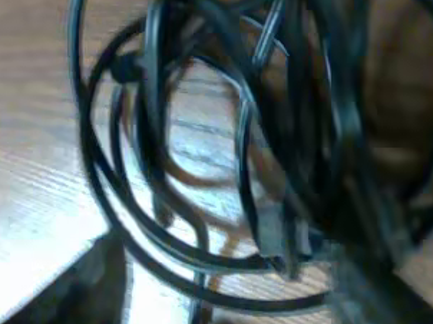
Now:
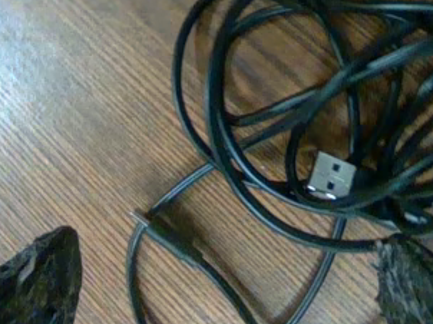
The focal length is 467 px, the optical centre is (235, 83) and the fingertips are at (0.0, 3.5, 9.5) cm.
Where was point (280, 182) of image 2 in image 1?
[251, 257]
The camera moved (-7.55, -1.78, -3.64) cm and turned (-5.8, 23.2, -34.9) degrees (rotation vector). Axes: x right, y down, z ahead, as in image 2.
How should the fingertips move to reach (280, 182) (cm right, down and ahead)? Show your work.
Same point in image 1: (251, 257)
Lens distortion: small
Corrected for the turn = (251, 257) rotated by (5.8, -23.2, 34.9) degrees = (-33, 140)
Shift in x = -33 - 280 = -313 px
Pixels from centre = -33 - 235 = -268 px
Depth = (focal length * move right - pixels from centre * move ahead) / shift = (467 * (-7.55) - (-268) * (-3.64)) / (-313) = (-3525.85 - 975.52) / (-313) = -4501.37 / (-313) = 14.4 cm
Right of the camera = (x - centre x) * depth / focal length = (280 - 235) * 14.4 / 467 = 1.4 cm
Down from the camera = (y - centre y) * depth / focal length = (182 - 83) * 14.4 / 467 = 3.1 cm
Offset = (right, down, depth) - fingertips = (1.4, 3.1, 14.4) - (0.0, 3.5, 9.5) = (1.4, -0.4, 4.9) cm
Is that point where the fingertips would close? no
